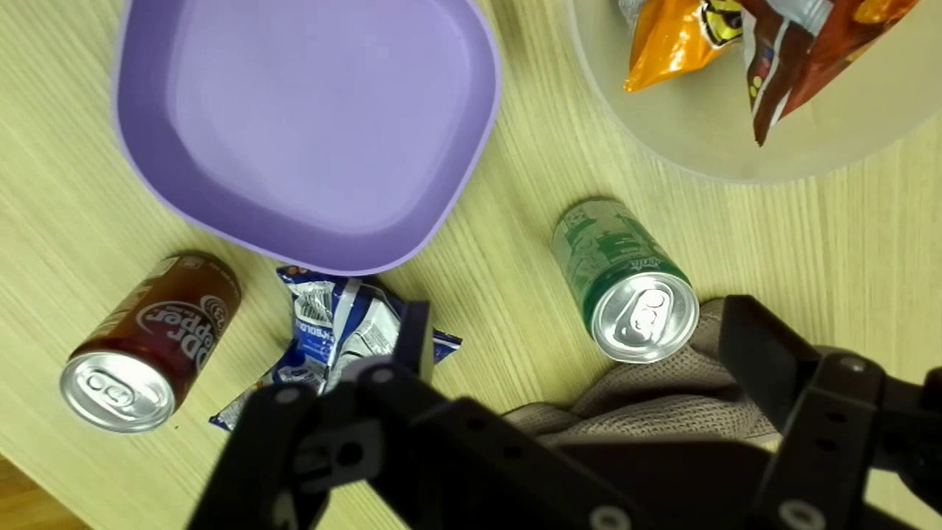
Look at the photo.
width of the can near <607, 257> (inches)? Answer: 2.1
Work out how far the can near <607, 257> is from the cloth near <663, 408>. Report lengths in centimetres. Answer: 14.7
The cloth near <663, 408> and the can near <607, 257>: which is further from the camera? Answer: cloth
